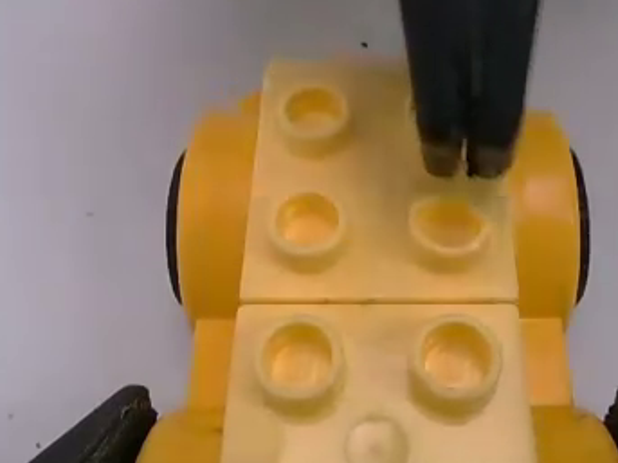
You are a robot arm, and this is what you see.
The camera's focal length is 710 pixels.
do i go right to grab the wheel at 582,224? Yep.
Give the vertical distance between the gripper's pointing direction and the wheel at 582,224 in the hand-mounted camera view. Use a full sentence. In the wrist camera image, the vertical offset of the wheel at 582,224 from the gripper's pointing line is 23 millimeters up.
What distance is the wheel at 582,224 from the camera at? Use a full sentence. The camera sees the wheel at 582,224 at a depth of 98 millimeters.
